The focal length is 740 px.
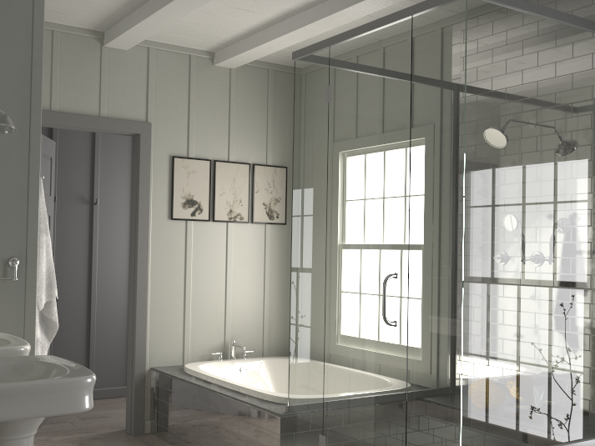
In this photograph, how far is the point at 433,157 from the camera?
3.03m

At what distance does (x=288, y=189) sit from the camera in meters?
5.88

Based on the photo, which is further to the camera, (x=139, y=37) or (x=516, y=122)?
(x=139, y=37)

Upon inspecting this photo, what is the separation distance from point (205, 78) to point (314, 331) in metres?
2.55

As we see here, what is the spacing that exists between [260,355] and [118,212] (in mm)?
1852

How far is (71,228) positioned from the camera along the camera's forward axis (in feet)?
20.3

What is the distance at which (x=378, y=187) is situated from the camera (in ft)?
10.8

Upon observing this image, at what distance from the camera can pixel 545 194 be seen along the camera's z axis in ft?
10.3

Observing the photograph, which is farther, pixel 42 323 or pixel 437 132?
pixel 42 323

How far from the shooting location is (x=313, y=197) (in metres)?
3.71

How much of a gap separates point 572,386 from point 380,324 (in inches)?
34.3

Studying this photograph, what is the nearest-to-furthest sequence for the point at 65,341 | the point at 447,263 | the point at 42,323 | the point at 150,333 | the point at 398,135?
the point at 447,263 < the point at 398,135 < the point at 42,323 < the point at 150,333 < the point at 65,341

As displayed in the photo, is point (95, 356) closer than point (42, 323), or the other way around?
point (42, 323)

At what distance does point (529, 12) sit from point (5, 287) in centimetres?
277

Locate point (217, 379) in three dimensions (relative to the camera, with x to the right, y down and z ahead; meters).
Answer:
(-0.50, 0.98, 4.58)

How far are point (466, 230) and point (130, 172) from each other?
424 centimetres

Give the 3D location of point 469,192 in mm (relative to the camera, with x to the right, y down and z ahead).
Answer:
(670, -120, 2892)

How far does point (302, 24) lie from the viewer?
4.55 m

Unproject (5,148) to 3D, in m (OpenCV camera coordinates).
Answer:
(-1.47, -0.37, 3.69)

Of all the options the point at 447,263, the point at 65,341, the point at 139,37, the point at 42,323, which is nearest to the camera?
the point at 447,263

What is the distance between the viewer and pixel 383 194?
3.27 meters

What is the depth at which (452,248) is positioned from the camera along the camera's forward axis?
9.57 ft

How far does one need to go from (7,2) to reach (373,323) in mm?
2426
